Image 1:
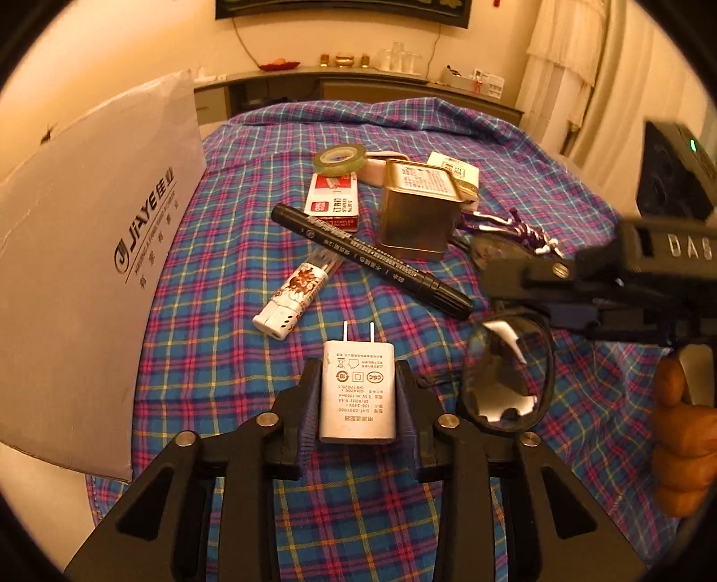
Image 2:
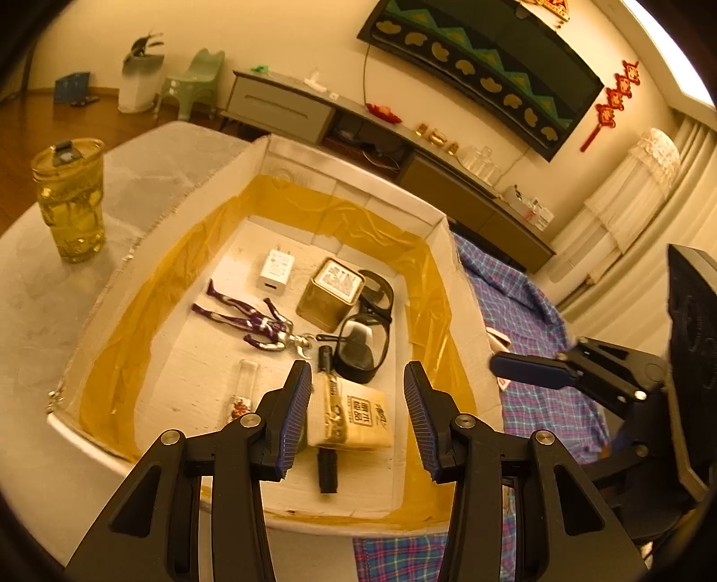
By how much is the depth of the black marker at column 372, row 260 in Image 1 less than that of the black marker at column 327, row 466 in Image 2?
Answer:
1.0 inches.
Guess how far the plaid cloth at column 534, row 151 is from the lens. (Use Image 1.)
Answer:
About 13.1 inches.
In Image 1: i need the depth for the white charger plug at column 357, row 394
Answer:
About 4.0 inches.
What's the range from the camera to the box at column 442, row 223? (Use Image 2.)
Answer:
About 12.0 inches.
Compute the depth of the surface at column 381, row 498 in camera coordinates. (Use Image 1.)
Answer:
About 3.7 inches.
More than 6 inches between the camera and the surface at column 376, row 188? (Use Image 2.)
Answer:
Yes.
